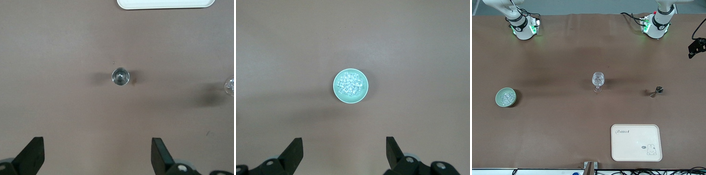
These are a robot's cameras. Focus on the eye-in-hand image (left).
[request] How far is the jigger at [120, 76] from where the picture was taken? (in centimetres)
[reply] The jigger at [120, 76] sits about 56.9 centimetres away.
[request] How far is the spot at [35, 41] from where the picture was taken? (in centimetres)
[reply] The spot at [35, 41] sits about 58.5 centimetres away.
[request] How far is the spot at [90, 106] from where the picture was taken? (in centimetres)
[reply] The spot at [90, 106] sits about 62.7 centimetres away.
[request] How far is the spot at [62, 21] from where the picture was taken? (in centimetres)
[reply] The spot at [62, 21] sits about 57.6 centimetres away.
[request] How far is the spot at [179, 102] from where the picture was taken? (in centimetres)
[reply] The spot at [179, 102] sits about 63.0 centimetres away.
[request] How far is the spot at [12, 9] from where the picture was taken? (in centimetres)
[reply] The spot at [12, 9] sits about 56.5 centimetres away.
